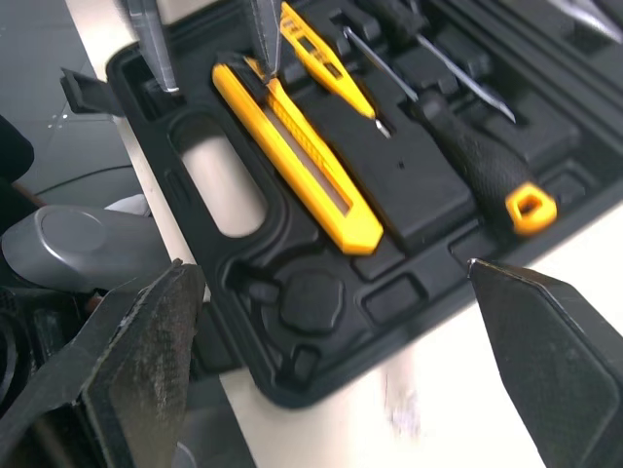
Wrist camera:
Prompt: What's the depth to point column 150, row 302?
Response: 2.7 inches

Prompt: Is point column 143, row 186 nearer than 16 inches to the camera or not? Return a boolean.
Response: true

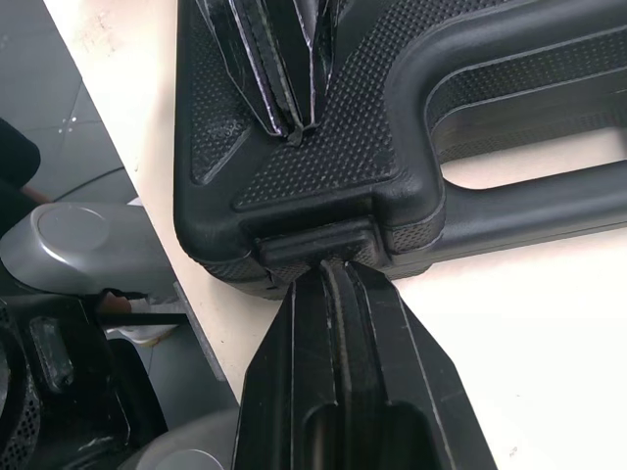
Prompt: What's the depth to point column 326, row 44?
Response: 3.6 inches

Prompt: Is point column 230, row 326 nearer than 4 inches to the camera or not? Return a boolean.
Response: false

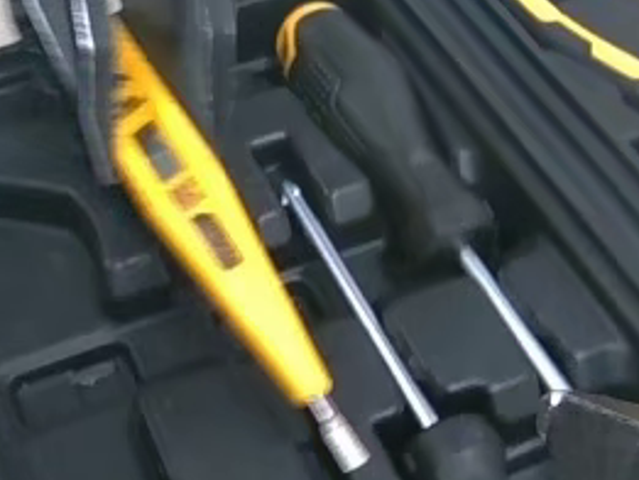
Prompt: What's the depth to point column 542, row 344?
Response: 8.2 inches

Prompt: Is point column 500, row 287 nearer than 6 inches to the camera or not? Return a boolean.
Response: false

